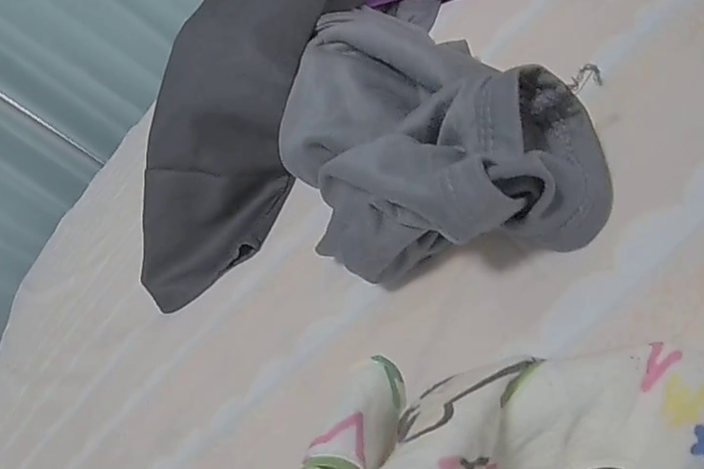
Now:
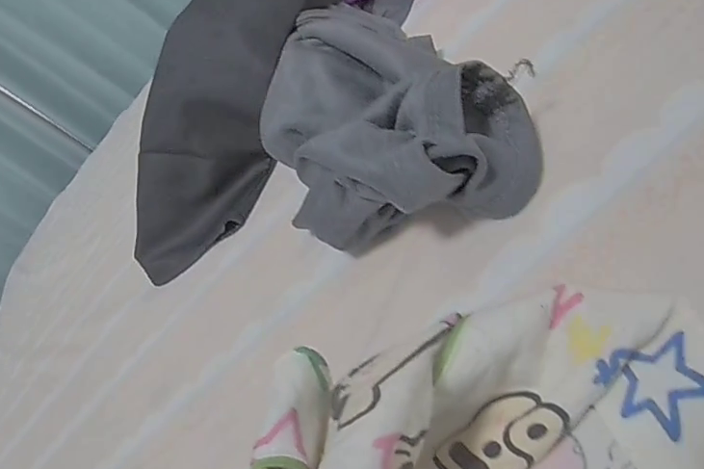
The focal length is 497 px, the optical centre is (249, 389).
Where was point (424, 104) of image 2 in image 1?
[474, 115]
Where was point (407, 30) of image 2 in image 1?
[436, 36]
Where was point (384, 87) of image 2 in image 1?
[422, 96]
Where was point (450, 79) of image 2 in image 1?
[505, 86]
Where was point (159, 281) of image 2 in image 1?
[168, 308]
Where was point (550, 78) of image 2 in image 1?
[613, 88]
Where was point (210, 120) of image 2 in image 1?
[222, 135]
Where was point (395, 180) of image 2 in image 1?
[446, 204]
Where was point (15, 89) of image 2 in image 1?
[25, 105]
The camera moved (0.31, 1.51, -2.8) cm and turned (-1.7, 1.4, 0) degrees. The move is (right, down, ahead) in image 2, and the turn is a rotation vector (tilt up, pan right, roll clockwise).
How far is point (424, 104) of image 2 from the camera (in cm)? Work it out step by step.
Same point in image 1: (474, 115)
Lens distortion: too large to triangulate
Estimated depth ≈ 16.4 cm
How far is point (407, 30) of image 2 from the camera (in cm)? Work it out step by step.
Same point in image 1: (436, 36)
Lens distortion: too large to triangulate
Estimated depth ≈ 27.7 cm
